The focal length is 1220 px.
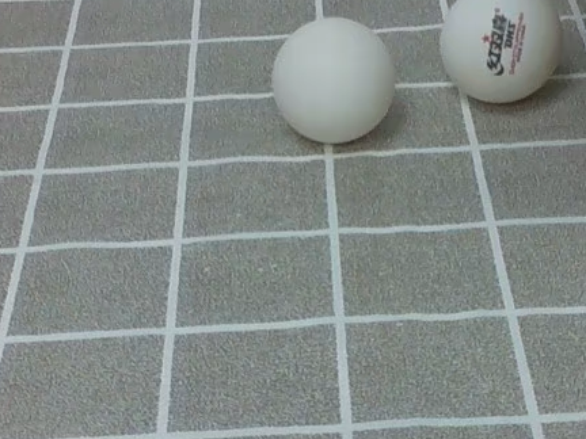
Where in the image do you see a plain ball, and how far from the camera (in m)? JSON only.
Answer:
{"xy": [333, 80], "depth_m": 0.381}

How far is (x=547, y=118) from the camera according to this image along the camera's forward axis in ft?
1.34

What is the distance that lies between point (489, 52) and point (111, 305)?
0.483 ft

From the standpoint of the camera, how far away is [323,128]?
39.1 centimetres

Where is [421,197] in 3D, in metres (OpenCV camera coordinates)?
(0.039, -0.007, 0.376)

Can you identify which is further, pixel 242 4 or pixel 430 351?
pixel 242 4

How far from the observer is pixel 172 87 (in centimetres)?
43.2

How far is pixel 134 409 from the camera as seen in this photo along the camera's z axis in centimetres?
31.1

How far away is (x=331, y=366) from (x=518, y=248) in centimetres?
7.2

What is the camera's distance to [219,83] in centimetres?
43.2

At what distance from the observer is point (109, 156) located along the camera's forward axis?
0.40 metres

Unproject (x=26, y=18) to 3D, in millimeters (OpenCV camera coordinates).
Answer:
(-102, -77, 474)

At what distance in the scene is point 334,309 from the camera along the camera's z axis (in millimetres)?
338

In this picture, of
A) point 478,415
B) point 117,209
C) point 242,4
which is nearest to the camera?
point 478,415

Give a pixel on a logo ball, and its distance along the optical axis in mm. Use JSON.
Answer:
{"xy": [498, 38], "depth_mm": 391}

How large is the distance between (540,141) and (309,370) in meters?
0.13

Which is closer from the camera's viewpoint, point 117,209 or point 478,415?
point 478,415

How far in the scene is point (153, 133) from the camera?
16.13 inches
